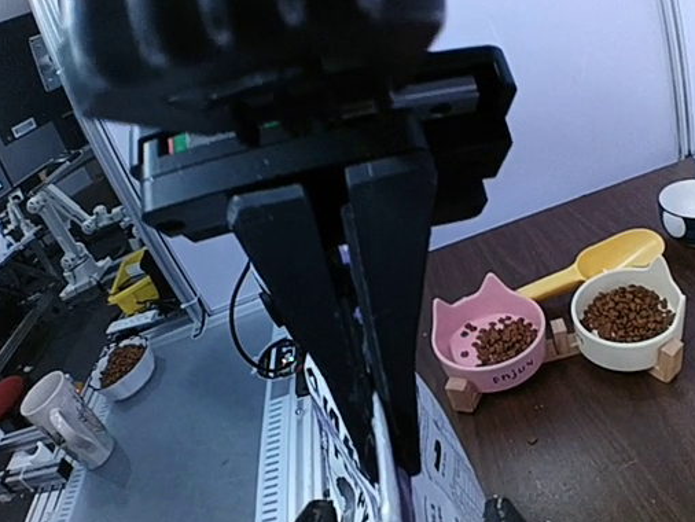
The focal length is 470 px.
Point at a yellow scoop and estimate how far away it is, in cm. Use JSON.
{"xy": [636, 246], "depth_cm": 53.6}
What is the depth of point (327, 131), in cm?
10.3
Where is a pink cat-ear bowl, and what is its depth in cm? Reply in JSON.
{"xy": [496, 301], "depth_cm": 55.0}
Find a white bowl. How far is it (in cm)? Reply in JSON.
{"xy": [621, 356], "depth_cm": 42.3}
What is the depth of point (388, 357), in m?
0.107
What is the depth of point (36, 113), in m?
0.641
